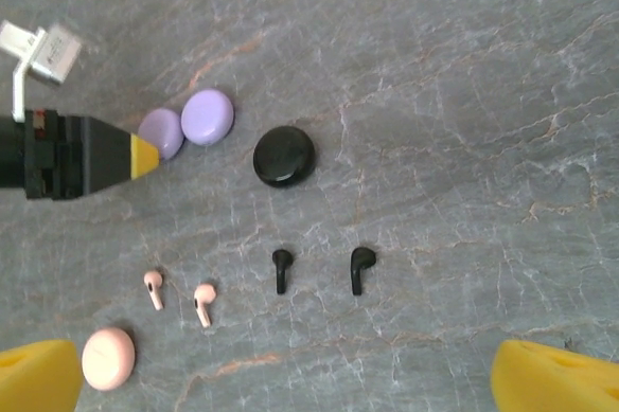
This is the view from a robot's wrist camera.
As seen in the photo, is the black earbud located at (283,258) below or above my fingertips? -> above
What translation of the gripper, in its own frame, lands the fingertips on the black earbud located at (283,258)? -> left 0.1 cm, down 9.4 cm, forward 18.2 cm
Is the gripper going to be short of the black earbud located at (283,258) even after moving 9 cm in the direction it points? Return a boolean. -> true
